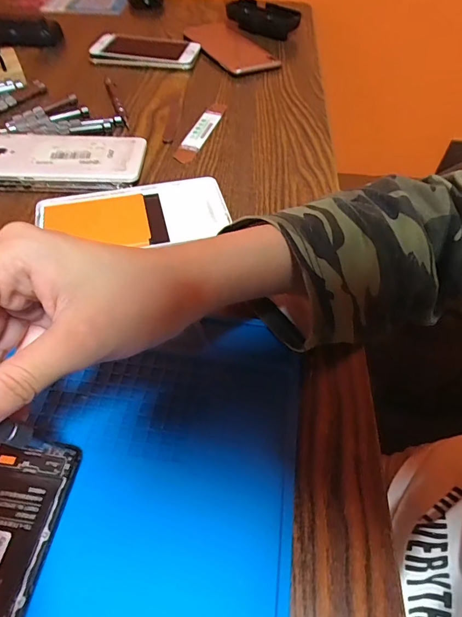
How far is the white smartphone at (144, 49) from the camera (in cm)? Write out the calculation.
Opposite edges: (90, 47), (198, 56)
Real size across the line of sight ≈ 14.3 cm
Size in pixels = √((198 - 90)² + (56 - 47)²) = 108 px
Focal length ≈ 400 px
Depth = focal length · real size / size in pixels = 400 · 14.3 / 108 = 53.0 cm
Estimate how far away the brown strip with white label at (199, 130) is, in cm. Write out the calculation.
Opposite edges: (220, 104), (180, 163)
Real size across the line of sight ≈ 7.5 cm
Size in pixels = √((220 - 180)² + (163 - 104)²) = 71 px
Depth = focal length · real size / size in pixels = 400 · 7.5 / 71 = 42.3 cm
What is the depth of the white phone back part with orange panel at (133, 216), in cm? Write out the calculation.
Opposite edges: (37, 226), (224, 200)
Real size across the line of sight ≈ 15.7 cm
Size in pixels = √((224 - 37)² + (226 - 200)²) = 189 px
Depth = focal length · real size / size in pixels = 400 · 15.7 / 189 = 33.2 cm
